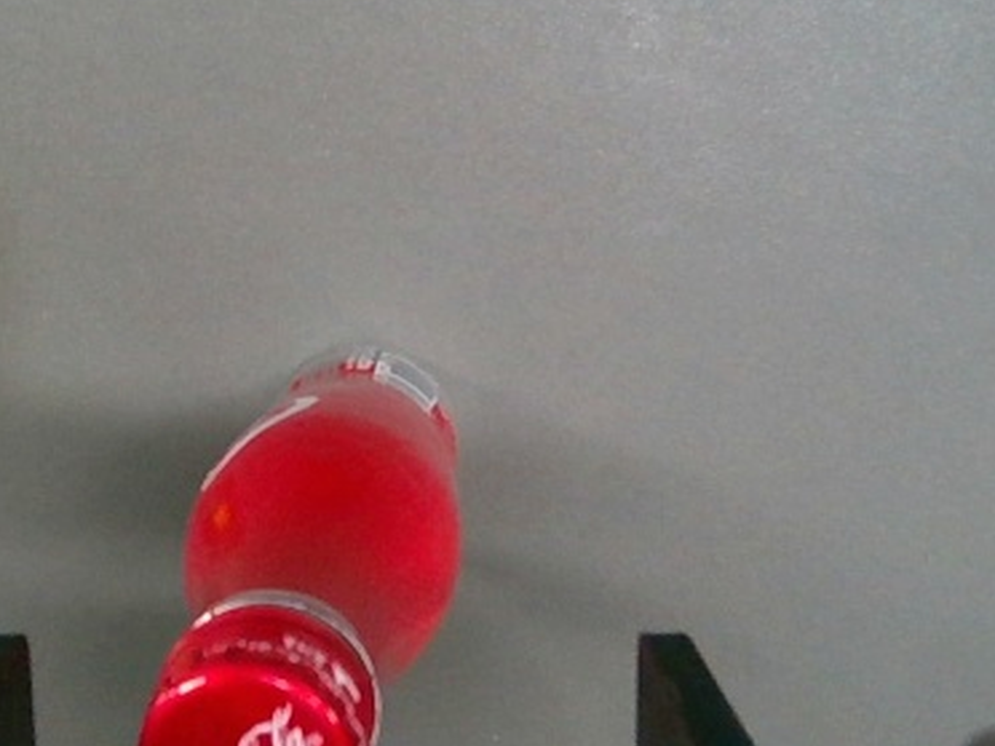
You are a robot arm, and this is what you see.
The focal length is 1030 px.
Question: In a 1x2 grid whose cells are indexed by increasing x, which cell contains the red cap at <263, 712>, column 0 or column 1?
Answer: Column 0

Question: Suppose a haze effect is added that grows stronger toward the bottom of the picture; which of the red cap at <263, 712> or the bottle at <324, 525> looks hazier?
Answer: The red cap

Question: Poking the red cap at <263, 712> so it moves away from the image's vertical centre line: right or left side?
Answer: Right

